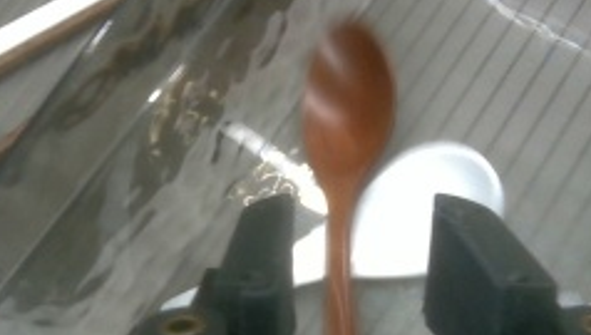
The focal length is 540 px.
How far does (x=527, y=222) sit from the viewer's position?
0.197 metres

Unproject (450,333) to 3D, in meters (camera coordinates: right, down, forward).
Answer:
(0.027, 0.028, 0.090)

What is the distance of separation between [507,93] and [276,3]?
9.8cm

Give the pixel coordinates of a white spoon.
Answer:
(428,202)

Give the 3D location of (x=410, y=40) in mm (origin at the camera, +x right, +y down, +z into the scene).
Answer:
(50, -54, 234)

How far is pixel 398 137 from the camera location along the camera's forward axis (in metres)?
0.220

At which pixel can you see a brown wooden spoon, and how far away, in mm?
[351,90], 215 mm

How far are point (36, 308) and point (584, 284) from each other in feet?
0.596

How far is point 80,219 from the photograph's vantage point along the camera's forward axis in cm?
16.5

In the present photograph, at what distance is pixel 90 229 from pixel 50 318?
0.030m

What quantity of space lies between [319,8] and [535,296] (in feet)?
0.577

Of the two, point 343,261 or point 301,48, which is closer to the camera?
point 343,261

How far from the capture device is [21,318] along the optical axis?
0.157 meters

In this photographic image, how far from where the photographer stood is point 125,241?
0.198 m

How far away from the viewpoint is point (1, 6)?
0.975 ft

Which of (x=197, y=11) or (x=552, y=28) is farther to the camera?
(x=552, y=28)

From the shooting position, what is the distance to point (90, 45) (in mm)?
177

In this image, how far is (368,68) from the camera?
22.0 centimetres

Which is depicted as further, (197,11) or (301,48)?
(301,48)
